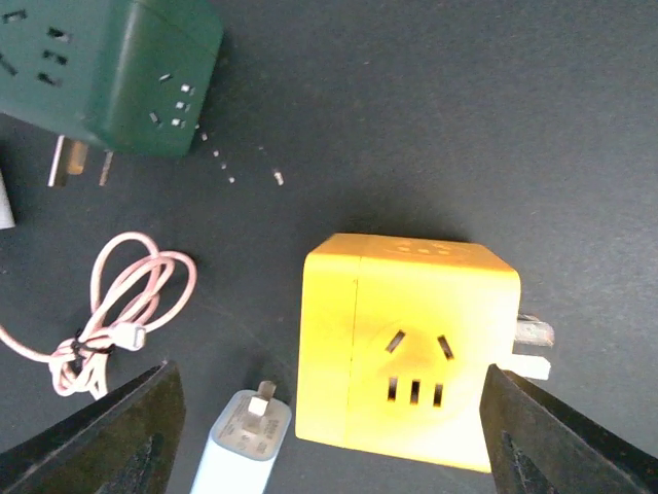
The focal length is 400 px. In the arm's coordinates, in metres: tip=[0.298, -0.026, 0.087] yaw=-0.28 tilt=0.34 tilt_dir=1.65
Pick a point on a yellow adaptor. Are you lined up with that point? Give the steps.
Yellow adaptor: at (407, 318)
Spot straight below the gripper: (341, 357)
Gap right in the image ≈ 0.019 m
Gap up in the image ≈ 0.012 m
Image right, in the arm's axes = (cos(yaw), sin(yaw)) = (cos(-0.28), sin(-0.28)) = (0.961, -0.276)
Image up, in the arm's axes = (-sin(yaw), cos(yaw)) = (0.276, 0.961)
Move = gap right · image right + gap up · image up = 0.019 · (0.961, -0.276) + 0.012 · (0.276, 0.961) = (0.022, 0.006) m
Target = tip + move = (0.298, -0.026) + (0.022, 0.006) = (0.320, -0.020) m
Length of the move = √(0.022² + 0.006²) = 0.023 m
Lined up (within 0.02 m)? 0.023 ≥ 0.02, so no
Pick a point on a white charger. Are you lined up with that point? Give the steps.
White charger: at (245, 437)
Spot straight below the gripper: (341, 357)
Gap right in the image ≈ -0.040 m
Gap up in the image ≈ -0.046 m
Image right, in the arm's axes = (cos(yaw), sin(yaw)) = (cos(-0.28), sin(-0.28)) = (0.961, -0.276)
Image up, in the arm's axes = (-sin(yaw), cos(yaw)) = (0.276, 0.961)
Move = gap right · image right + gap up · image up = -0.040 · (0.961, -0.276) + (-0.046) · (0.276, 0.961) = (-0.051, -0.033) m
Target = tip + move = (0.298, -0.026) + (-0.051, -0.033) = (0.247, -0.059) m
Length of the move = √((-0.051)² + (-0.033)²) = 0.061 m
Lined up (within 0.02 m)? 0.061 ≥ 0.02, so no
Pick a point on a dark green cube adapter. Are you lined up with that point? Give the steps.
Dark green cube adapter: at (110, 74)
Spot straight below the gripper: (341, 357)
Gap right in the image ≈ -0.067 m
Gap up in the image ≈ 0.080 m
Image right, in the arm's axes = (cos(yaw), sin(yaw)) = (cos(-0.28), sin(-0.28)) = (0.961, -0.276)
Image up, in the arm's axes = (-sin(yaw), cos(yaw)) = (0.276, 0.961)
Move = gap right · image right + gap up · image up = -0.067 · (0.961, -0.276) + 0.080 · (0.276, 0.961) = (-0.042, 0.095) m
Target = tip + move = (0.298, -0.026) + (-0.042, 0.095) = (0.256, 0.069) m
Length of the move = √((-0.042)² + 0.095²) = 0.104 m
Lined up (within 0.02 m)? 0.104 ≥ 0.02, so no
